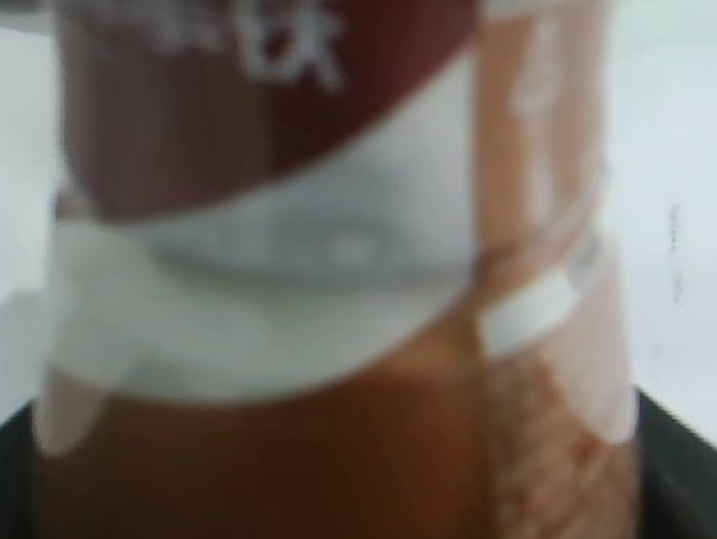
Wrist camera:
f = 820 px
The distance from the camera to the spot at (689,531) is 3.0 inches.
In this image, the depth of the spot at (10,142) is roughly 7.0 inches.
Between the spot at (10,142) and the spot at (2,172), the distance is 0.3 inches.
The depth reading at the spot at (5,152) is 7.0 inches.
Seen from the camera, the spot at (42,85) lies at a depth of 7.3 inches.
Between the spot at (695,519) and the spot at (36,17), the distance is 6.4 inches.
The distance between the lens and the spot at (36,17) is 7.0 inches.
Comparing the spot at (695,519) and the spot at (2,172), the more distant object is the spot at (2,172).
